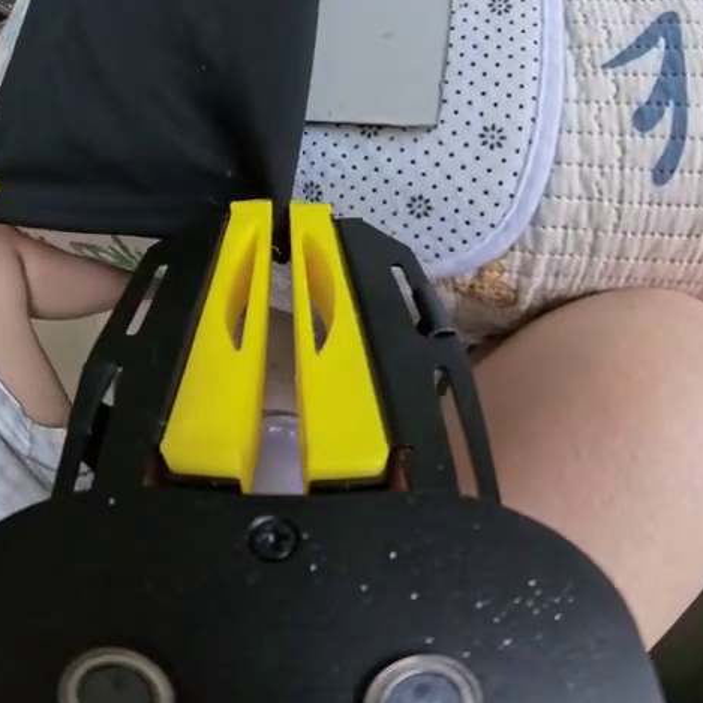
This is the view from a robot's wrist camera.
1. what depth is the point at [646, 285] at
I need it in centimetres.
Estimated at 23.7 cm.
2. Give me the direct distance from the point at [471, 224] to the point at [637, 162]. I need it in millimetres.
The distance is about 105 mm.
